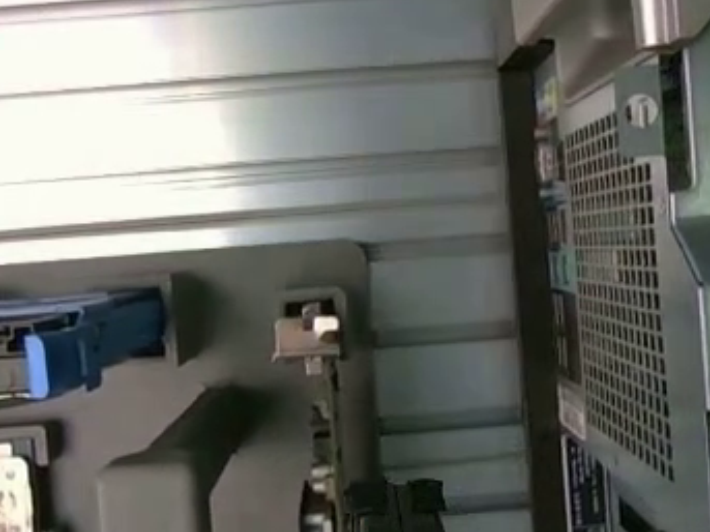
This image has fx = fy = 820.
depth reading for the spot at (58, 259) (inches) = 14.5
depth reading for the spot at (483, 508) (inches) = 14.8
depth reading for the spot at (330, 307) (inches) = 12.9
depth reading for the spot at (622, 52) (inches) = 9.7
depth reading for the spot at (646, 247) (inches) = 9.2
depth reading for the spot at (259, 485) (inches) = 14.6
the spot at (75, 108) z-depth (inches) = 14.6
est. distance the spot at (483, 508) to the spot at (622, 52) (inches) = 8.7
